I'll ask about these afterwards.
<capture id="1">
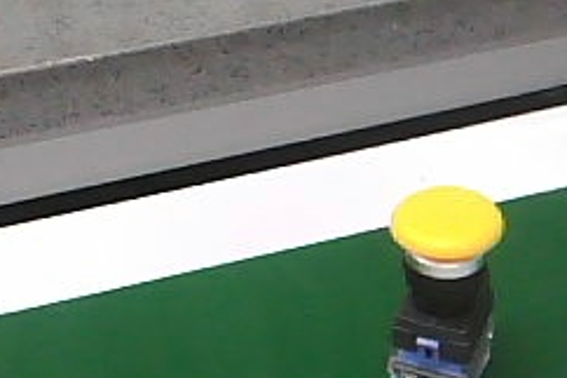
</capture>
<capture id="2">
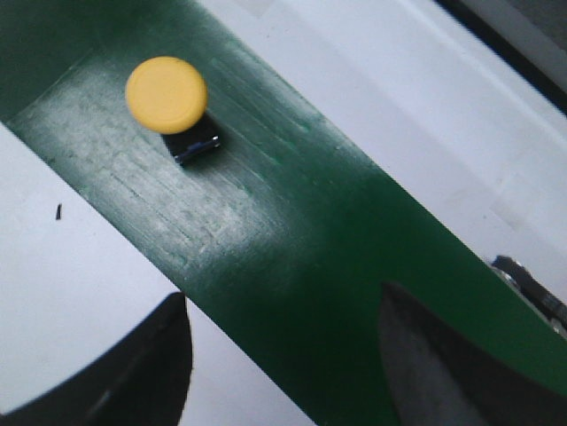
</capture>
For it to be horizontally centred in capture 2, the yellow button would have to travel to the right.
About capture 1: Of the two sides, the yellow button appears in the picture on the right.
